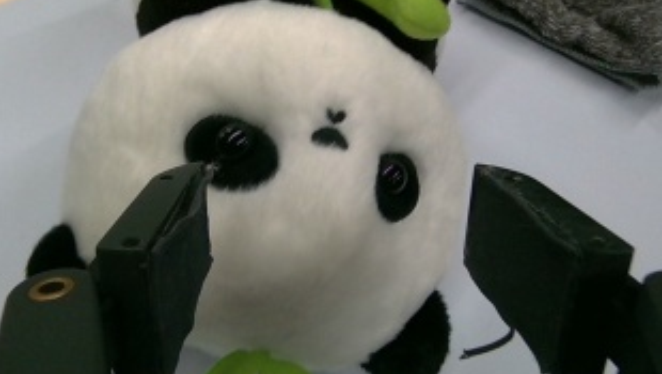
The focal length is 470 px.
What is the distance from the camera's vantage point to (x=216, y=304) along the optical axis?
0.502 feet

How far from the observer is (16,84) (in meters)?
0.24

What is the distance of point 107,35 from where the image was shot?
0.27m

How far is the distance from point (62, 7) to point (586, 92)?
337 mm

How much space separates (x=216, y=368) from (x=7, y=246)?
0.11 m

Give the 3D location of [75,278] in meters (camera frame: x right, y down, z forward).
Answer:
(-0.037, 0.013, 0.065)

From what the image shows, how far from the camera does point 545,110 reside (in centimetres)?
29.7

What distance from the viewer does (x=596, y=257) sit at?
0.07m

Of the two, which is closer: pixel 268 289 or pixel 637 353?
pixel 637 353

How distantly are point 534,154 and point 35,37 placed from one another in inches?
11.77

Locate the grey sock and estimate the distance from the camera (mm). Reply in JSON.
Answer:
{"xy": [594, 11], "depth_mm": 315}

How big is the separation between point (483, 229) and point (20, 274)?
19.0 cm

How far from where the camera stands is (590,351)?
0.07m

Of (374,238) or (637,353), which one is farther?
(374,238)

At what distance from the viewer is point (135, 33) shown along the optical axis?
27.0cm

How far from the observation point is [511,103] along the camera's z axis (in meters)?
0.29

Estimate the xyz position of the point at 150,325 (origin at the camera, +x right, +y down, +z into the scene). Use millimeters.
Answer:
(-27, 20, 67)
